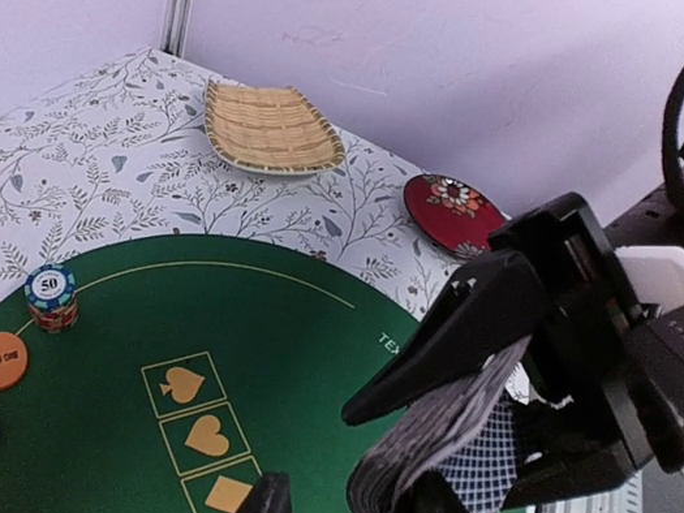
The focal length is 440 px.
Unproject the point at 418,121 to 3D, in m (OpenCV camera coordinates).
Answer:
(0.119, -0.210, 0.663)

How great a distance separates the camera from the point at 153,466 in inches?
10.21

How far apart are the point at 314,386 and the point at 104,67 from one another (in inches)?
22.35

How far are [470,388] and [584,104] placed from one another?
23.40 inches

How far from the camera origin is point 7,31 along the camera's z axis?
0.375 m

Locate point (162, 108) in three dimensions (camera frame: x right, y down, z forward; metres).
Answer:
(-0.240, -0.198, 0.540)

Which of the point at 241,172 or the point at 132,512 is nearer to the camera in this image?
the point at 132,512

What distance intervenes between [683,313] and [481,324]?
0.193 feet

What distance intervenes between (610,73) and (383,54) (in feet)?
1.093

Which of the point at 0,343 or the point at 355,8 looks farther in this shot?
the point at 355,8

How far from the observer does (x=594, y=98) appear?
1.764 ft

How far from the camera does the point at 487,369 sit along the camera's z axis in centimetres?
12.0

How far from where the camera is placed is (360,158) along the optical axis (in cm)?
59.8

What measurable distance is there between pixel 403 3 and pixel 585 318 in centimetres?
57.8

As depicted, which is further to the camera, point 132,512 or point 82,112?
point 82,112

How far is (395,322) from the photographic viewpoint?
418mm

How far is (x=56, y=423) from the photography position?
0.252 meters

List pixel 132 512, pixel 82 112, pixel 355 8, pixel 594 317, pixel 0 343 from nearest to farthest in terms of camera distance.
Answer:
pixel 594 317
pixel 132 512
pixel 0 343
pixel 82 112
pixel 355 8

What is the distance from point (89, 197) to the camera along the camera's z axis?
0.400 m

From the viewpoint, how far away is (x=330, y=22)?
0.611m

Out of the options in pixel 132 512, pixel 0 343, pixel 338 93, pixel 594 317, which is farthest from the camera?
pixel 338 93

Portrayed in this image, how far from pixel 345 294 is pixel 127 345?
0.205 m

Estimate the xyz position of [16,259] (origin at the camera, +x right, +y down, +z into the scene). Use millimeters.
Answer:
(-291, 1, 324)
